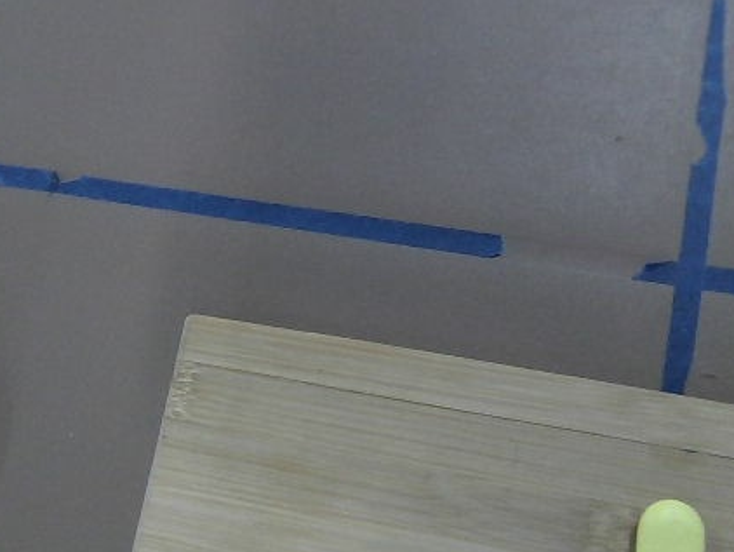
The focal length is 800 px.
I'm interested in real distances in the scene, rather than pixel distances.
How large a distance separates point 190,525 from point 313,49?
204mm

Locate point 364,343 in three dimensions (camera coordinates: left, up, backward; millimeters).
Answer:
(1, -26, -306)

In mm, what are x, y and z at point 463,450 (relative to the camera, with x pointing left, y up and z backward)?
(-35, -64, -291)

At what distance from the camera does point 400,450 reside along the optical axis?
11.57 inches

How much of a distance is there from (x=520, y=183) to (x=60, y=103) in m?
0.21

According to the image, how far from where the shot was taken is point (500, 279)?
0.32 m

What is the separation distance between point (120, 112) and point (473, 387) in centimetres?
19.6

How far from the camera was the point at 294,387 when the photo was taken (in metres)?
0.30

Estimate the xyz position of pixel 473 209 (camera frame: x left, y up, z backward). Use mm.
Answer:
(-43, 27, -329)

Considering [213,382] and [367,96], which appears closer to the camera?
[213,382]

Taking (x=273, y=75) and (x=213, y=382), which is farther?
(x=273, y=75)

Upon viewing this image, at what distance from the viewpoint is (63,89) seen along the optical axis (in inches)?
14.29

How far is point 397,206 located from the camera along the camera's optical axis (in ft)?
1.09

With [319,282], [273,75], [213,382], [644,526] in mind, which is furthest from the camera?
[273,75]

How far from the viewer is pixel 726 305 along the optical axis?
1.012ft

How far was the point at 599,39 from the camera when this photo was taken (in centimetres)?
33.9

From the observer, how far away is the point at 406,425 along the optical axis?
296 millimetres

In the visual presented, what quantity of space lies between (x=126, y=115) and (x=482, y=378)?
19.4 centimetres

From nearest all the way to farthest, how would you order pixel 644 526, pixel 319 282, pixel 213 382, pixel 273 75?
pixel 644 526, pixel 213 382, pixel 319 282, pixel 273 75

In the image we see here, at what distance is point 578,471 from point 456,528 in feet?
0.16

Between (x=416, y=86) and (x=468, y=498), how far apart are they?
0.559 ft

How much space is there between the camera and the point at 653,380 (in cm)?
30.5

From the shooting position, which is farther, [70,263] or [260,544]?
[70,263]
